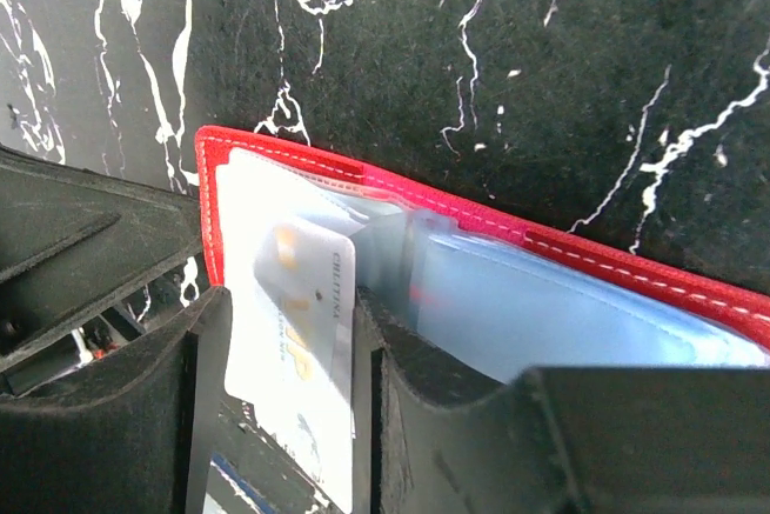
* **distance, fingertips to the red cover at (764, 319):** 4.2 inches.
